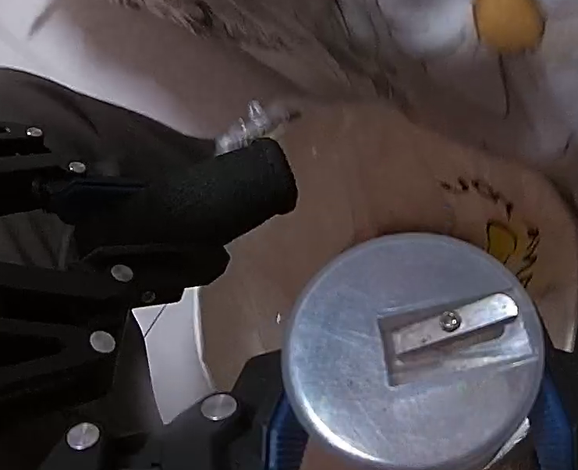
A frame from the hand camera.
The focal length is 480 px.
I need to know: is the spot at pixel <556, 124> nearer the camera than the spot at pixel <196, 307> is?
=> Yes
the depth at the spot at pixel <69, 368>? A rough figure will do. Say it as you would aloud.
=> One hundred two millimetres
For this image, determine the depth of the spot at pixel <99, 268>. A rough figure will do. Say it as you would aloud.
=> One hundred forty millimetres
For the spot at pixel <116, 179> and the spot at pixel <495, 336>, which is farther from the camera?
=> The spot at pixel <116, 179>
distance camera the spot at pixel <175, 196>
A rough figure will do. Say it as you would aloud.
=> One hundred seventy millimetres
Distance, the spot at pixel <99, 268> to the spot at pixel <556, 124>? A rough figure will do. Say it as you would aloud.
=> One hundred thirty-four millimetres
